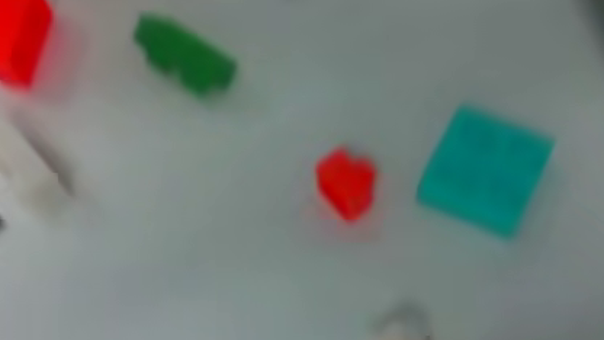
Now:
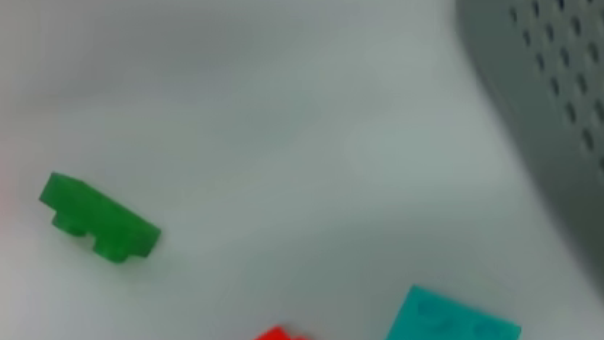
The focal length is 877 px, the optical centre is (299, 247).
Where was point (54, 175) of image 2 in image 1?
[143, 15]
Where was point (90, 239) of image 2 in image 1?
[177, 74]
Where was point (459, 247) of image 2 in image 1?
[505, 67]
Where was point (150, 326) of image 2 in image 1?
[233, 150]
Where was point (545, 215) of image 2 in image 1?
[587, 31]
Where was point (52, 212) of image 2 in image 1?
[144, 50]
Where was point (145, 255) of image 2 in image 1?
[225, 87]
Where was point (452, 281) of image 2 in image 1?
[496, 99]
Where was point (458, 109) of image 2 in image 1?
out of view
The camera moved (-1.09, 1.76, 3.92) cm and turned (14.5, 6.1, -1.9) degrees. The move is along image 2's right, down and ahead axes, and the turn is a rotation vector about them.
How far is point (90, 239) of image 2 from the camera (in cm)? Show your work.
Match in image 1: (177, 74)
Lens distortion: small
With the camera's turn undone = (177, 74) rotated by (-14.5, -6.1, 1.9) degrees = (85, 292)
Disparity in y = 292 - 239 = 53 px
Pixels from centre = 292 - 247 = 45 px
Depth = (focal length * move down - pixels from centre * move ahead) / disparity = (877 * 1.76 - 45 * 3.92) / 53 = (1543.52 - 176.4) / 53 = 1367.12 / 53 = 25.8 cm
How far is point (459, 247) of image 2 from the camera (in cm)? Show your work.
Match in image 1: (505, 67)
Lens distortion: small
With the camera's turn undone = (505, 67) rotated by (-14.5, -6.1, 1.9) degrees = (407, 298)
Disparity in x = 407 - 459 = -52 px
Pixels from centre = 407 - 299 = 108 px
Depth = (focal length * move right - pixels from centre * move ahead) / disparity = (877 * (-1.09) - 108 * 3.92) / (-52) = (-955.93 - 423.36) / (-52) = -1379.29 / (-52) = 26.5 cm
